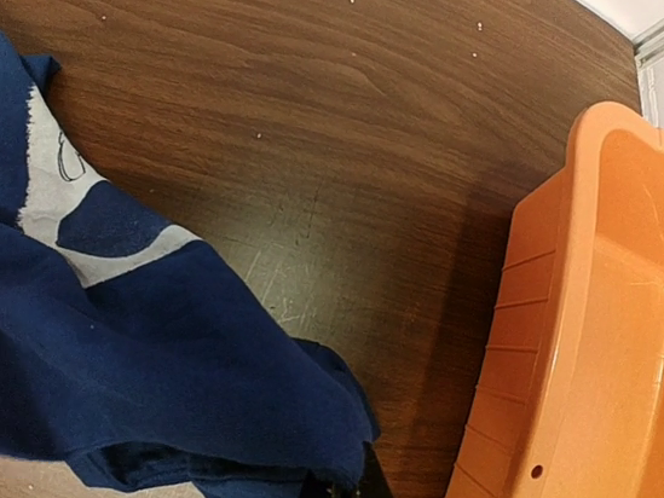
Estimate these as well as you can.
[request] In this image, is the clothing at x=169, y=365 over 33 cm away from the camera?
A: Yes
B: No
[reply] B: No
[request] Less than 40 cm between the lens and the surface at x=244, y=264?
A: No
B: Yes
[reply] B: Yes
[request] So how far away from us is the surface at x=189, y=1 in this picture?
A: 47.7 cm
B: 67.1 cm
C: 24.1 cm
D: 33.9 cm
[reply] C: 24.1 cm
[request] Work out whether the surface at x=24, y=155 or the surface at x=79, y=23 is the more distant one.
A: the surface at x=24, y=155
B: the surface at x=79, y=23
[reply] B: the surface at x=79, y=23
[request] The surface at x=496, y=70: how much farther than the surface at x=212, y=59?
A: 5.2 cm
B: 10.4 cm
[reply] A: 5.2 cm
